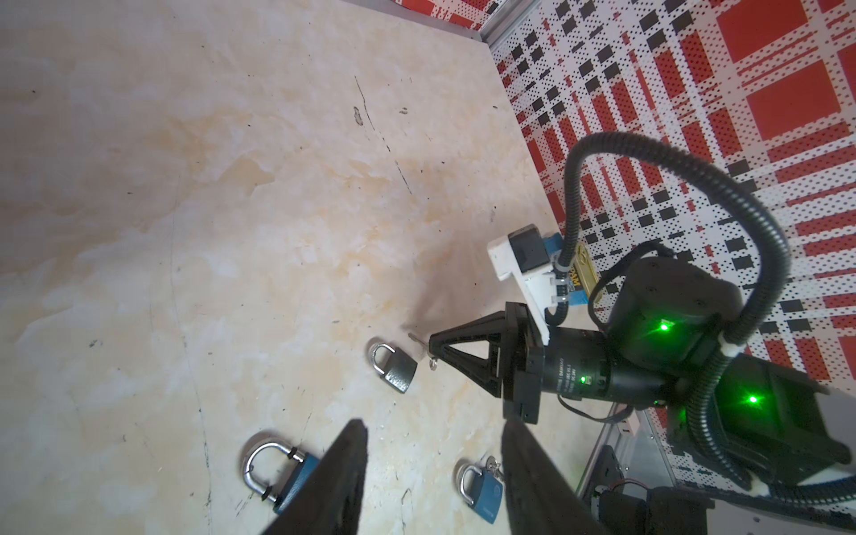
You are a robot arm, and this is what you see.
larger camera distance the small blue padlock at x=272, y=496 or the small black padlock at x=397, y=372 - The small black padlock.
point-to-point distance the small black padlock at x=397, y=372–the small blue padlock at x=272, y=496 - 4.9 inches.
